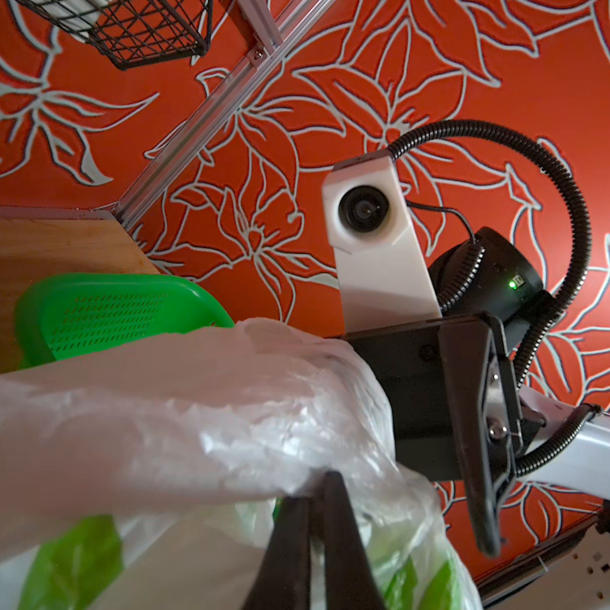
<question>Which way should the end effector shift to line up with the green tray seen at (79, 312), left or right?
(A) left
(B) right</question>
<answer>A</answer>
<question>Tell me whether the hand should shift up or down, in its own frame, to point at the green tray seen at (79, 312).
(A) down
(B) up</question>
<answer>A</answer>
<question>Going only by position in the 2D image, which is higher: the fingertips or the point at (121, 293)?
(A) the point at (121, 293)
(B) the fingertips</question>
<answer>A</answer>
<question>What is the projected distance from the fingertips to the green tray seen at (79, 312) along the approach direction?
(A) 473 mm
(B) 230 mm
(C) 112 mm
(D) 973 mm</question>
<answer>B</answer>
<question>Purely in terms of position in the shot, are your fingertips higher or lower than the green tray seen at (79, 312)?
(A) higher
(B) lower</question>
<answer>B</answer>
